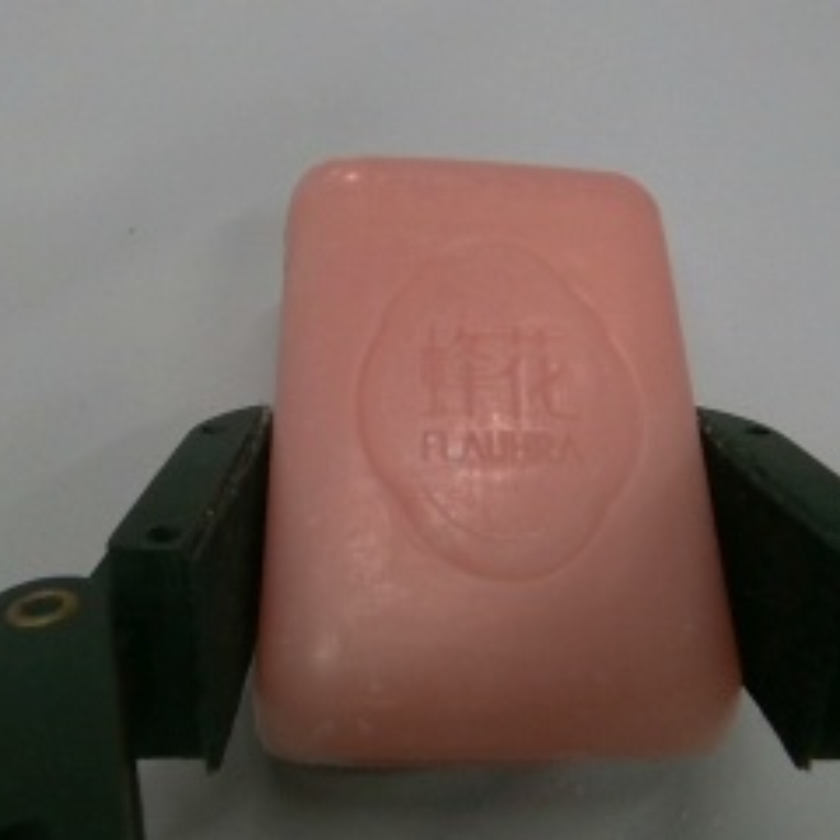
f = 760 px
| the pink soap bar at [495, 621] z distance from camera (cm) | 8 |
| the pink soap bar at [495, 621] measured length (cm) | 7 |
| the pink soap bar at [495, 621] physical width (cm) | 5 |
